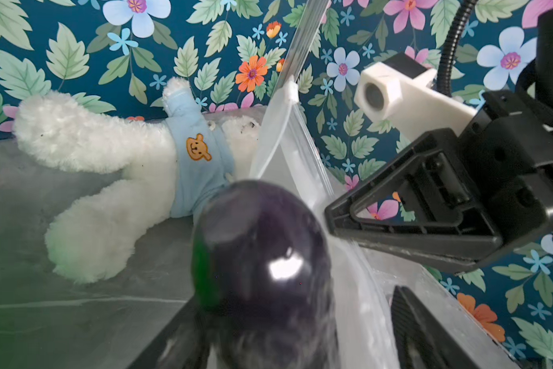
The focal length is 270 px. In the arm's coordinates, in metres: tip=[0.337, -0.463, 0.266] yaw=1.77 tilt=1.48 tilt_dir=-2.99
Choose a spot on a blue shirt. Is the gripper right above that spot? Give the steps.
Blue shirt: at (199, 165)
Spot straight below the gripper: below the picture
Gap right in the picture ≈ -0.082 m
Gap up in the picture ≈ 0.224 m
Picture right, in the arm's axes = (cos(yaw), sin(yaw)) = (cos(1.77), sin(1.77)) = (-0.198, 0.980)
Picture up, in the arm's axes = (-sin(yaw), cos(yaw)) = (-0.980, -0.198)
Move = gap right × picture right + gap up × picture up = -0.082 × (-0.198, 0.980) + 0.224 × (-0.980, -0.198) = (-0.203, -0.125) m
New position = tip + move = (0.337, -0.463) + (-0.203, -0.125) = (0.134, -0.588) m
Length of the move = √((-0.203)² + (-0.125)²) = 0.238 m
Lined up (within 0.02 m)? 0.238 ≥ 0.02, so no
